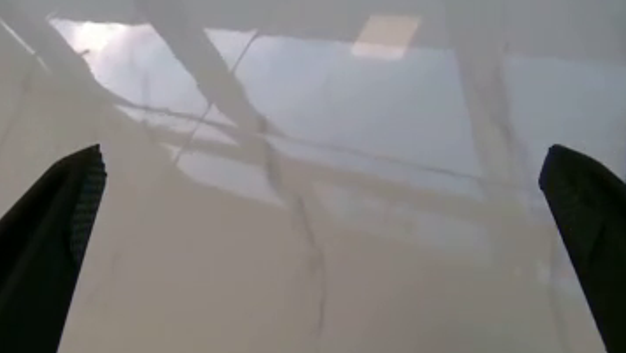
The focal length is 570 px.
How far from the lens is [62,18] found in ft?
5.497

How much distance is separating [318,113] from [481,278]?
0.449m

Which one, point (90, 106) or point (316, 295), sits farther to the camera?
point (90, 106)

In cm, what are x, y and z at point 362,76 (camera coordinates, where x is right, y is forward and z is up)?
(9.1, 111.3, 19.3)

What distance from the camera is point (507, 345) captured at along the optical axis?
2.483 ft

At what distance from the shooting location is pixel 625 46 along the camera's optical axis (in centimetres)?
93.9

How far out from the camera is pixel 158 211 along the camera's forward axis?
3.561ft

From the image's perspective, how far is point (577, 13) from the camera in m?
1.005

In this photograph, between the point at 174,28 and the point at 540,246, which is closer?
the point at 540,246

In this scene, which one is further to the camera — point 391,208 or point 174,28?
point 174,28

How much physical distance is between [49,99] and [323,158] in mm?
847

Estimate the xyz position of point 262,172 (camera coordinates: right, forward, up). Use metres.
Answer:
(-0.098, 1.064, 0.006)

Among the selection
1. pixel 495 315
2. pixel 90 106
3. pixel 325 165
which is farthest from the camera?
pixel 90 106

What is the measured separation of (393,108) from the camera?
1046mm

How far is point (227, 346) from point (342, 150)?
15.62 inches

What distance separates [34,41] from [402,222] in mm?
1336

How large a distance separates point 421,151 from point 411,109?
0.094m

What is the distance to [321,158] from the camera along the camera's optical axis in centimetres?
104.5

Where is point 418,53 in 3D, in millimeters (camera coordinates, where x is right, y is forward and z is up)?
(195, 1090, 230)

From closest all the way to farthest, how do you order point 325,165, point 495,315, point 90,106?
point 495,315 → point 325,165 → point 90,106

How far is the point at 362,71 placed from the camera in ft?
3.671

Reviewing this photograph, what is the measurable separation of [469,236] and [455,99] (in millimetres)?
264

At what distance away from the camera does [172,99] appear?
4.185 ft
